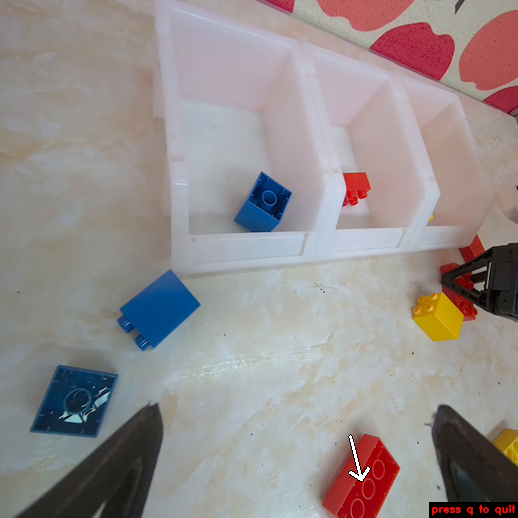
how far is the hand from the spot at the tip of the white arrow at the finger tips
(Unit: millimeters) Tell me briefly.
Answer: Estimated at 189 millimeters.
